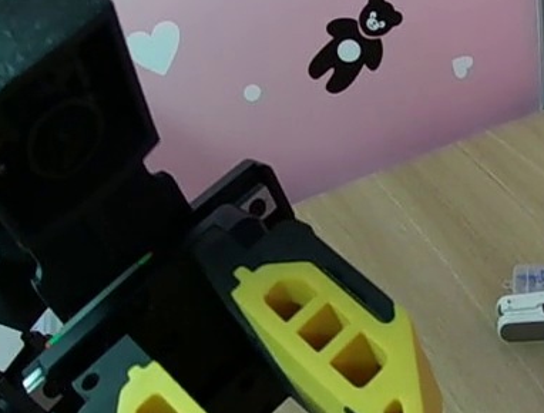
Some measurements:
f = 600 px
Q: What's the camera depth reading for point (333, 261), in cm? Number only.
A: 14.7
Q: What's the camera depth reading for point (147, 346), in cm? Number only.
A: 15.9
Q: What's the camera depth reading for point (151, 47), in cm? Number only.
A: 70.9
